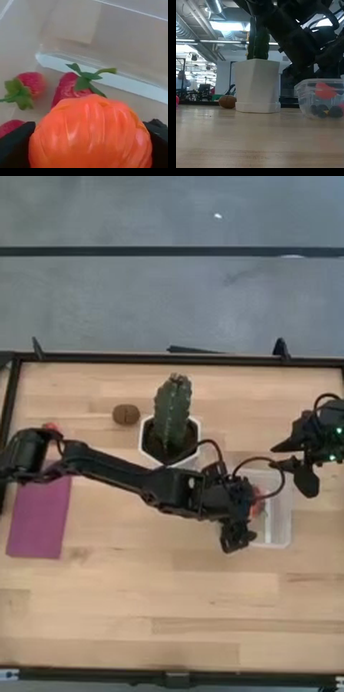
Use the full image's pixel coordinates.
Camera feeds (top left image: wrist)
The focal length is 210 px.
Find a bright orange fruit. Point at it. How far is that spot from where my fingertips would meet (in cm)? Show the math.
Where the fingertips would meet: at (87, 133), depth ≈ 11.0 cm
Bright orange fruit: at (90, 152), depth ≈ 7.8 cm
Ahead = object depth - fingertip depth = 7.8 - 11.0 = -3.2 cm
Right of the fingertips ≈ -0.2 cm
Down from the fingertips ≈ 0.2 cm
Straight-line distance = √(ahead² + right² + down²) = √((-3.2)² + (-0.2)² + 0.2²) = 3.2 cm
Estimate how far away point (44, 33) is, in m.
0.180
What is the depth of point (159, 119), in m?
0.165
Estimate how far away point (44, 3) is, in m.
0.153
